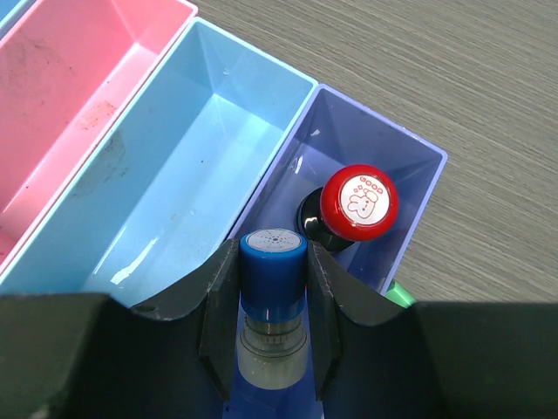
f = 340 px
the surface at column 81, row 136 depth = 230 millimetres
farther one between the surface at column 99, row 319 and the surface at column 61, row 188 = the surface at column 61, row 188
the surface at column 131, row 78/the surface at column 261, row 360 farther from lens = the surface at column 131, row 78
